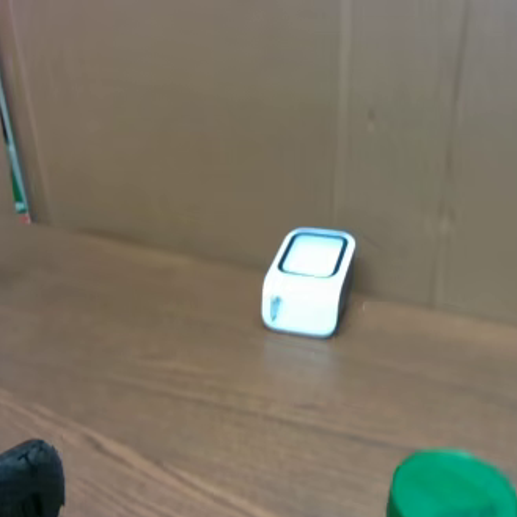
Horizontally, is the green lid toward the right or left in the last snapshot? Right
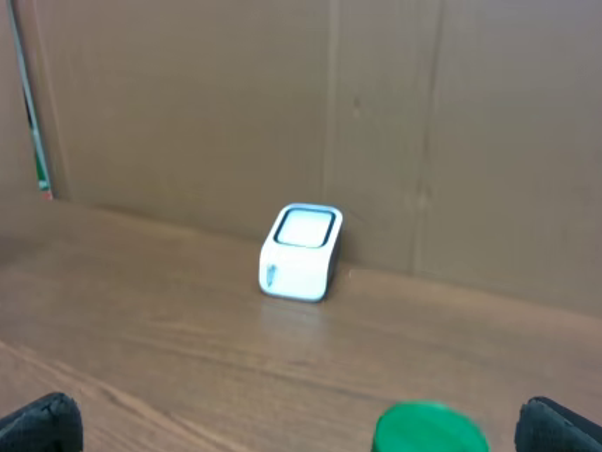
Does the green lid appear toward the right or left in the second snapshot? Right
